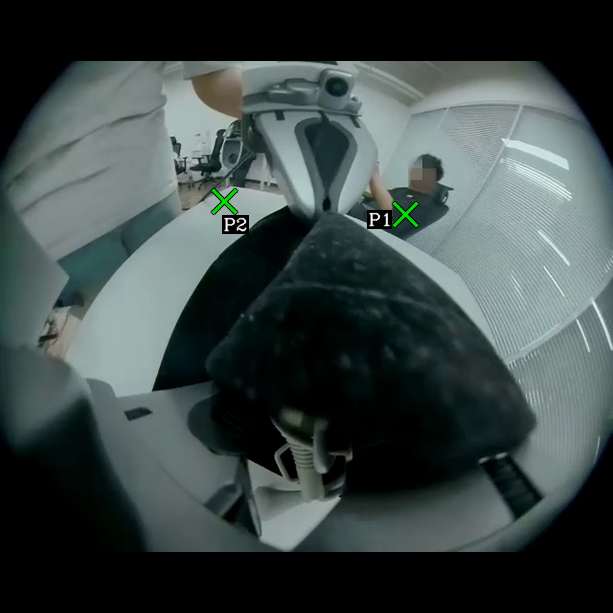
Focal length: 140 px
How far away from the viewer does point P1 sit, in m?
0.645 metres
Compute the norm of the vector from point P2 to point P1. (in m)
0.862 metres
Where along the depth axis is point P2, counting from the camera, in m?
0.279 metres
